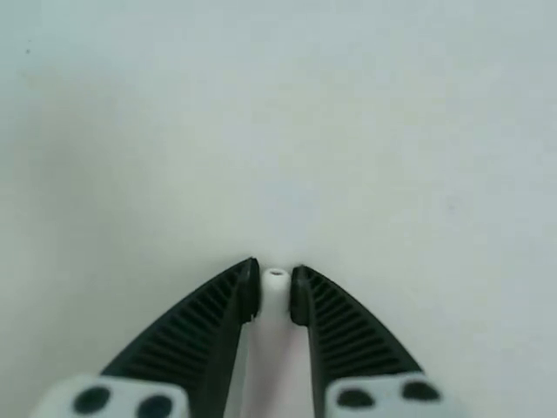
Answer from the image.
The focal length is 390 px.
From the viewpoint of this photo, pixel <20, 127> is 141 mm away.
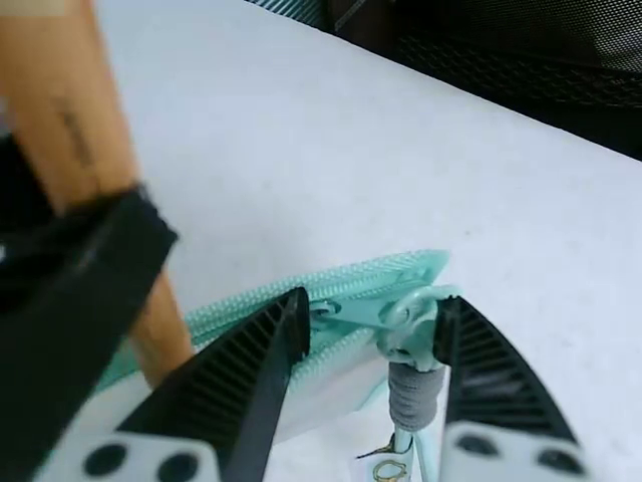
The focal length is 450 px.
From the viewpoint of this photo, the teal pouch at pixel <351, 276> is 141 mm away.
